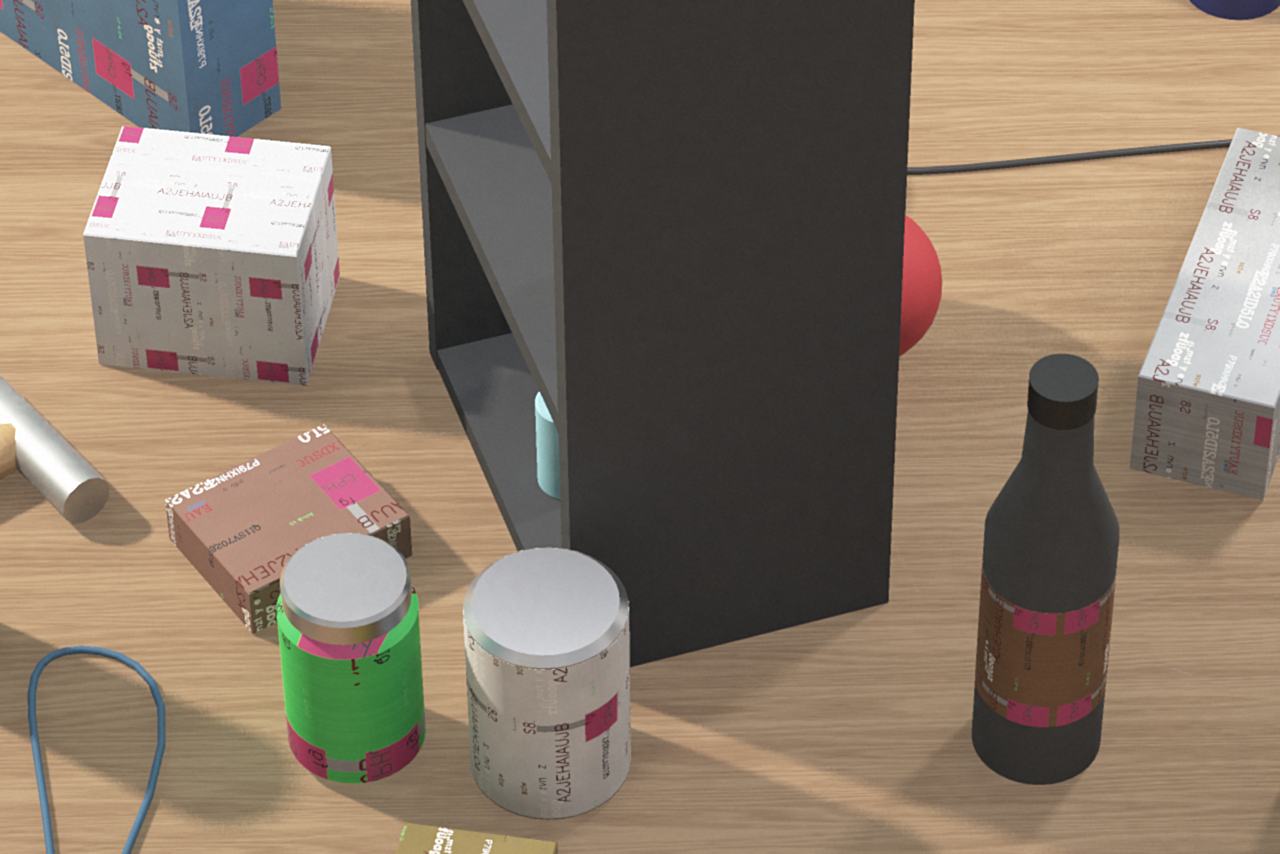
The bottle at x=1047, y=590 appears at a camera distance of 205 cm.
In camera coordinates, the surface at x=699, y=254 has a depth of 203 cm.
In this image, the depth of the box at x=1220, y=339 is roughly 226 cm.
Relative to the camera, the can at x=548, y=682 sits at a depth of 206 cm.
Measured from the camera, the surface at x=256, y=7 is 243 cm away.
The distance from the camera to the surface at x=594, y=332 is 204 cm.
